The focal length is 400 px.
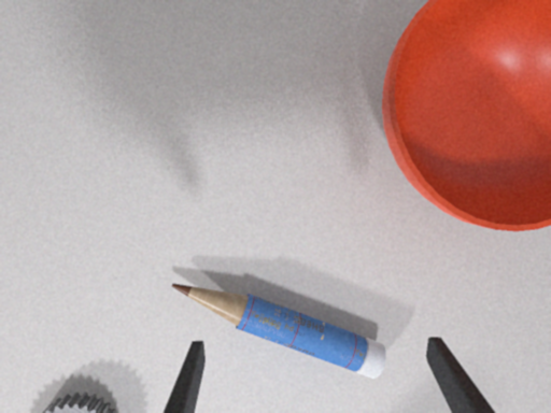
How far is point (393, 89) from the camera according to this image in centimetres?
18.7

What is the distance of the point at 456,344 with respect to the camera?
0.772ft

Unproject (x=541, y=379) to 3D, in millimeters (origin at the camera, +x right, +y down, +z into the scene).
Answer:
(160, 104, 242)

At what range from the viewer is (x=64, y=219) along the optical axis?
0.209 meters

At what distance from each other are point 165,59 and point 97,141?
57mm

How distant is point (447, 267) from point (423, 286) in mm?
18

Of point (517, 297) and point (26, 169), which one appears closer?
point (26, 169)

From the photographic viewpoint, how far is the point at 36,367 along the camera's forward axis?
0.672 feet

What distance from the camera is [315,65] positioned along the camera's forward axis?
230mm

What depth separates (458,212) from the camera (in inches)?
7.43

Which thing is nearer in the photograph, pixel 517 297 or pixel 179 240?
pixel 179 240

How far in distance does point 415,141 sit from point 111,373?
0.209m

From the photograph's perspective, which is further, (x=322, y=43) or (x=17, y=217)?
(x=322, y=43)

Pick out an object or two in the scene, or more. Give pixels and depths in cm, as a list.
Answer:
- bowl (475,110): 23.8 cm
- marker (293,329): 20.4 cm

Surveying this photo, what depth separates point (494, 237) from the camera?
0.241 metres

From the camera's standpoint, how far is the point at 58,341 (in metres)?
0.207

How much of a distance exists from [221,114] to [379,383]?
0.175 meters

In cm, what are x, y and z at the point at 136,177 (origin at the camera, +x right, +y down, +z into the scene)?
(-7.4, -1.5, 21.5)
